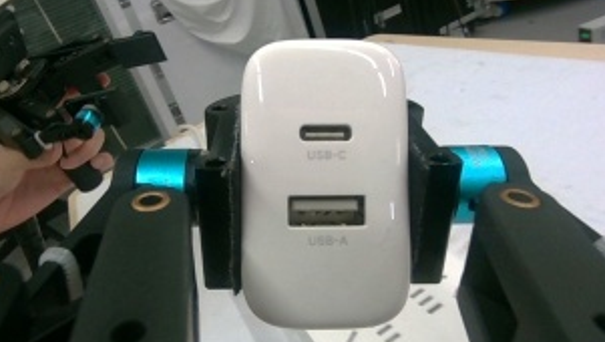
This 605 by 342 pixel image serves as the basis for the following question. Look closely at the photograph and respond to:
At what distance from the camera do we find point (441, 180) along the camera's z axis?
8.9 centimetres

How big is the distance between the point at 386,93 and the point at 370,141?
0.011 m

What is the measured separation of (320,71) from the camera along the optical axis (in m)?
0.095

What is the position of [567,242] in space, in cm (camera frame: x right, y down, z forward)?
(4.0, 1.1, 6.9)

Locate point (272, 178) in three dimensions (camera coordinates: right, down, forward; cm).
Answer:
(-0.7, 0.1, 9.3)

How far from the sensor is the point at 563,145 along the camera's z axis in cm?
33.5

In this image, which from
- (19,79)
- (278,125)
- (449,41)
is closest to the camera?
(278,125)

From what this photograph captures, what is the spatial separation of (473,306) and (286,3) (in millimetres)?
1923

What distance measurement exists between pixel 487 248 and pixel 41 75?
1.093ft

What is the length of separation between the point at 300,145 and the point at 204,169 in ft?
0.070

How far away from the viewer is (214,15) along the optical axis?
71.42 inches

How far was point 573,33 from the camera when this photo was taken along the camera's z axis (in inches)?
83.41

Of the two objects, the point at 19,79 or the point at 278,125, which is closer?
the point at 278,125

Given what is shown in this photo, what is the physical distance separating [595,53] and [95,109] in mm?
475

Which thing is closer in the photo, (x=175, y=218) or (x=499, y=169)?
(x=175, y=218)

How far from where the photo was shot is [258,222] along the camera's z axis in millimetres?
94

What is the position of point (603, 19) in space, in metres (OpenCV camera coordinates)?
(1.093, -0.554, 1.631)

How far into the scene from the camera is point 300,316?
0.094 m

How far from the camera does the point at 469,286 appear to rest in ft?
0.276

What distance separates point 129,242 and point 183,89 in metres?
2.014

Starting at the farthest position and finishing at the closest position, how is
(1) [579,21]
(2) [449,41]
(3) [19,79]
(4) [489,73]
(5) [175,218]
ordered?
(1) [579,21]
(2) [449,41]
(4) [489,73]
(3) [19,79]
(5) [175,218]

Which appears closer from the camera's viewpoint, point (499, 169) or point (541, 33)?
point (499, 169)

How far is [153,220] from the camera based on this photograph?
7.2 centimetres
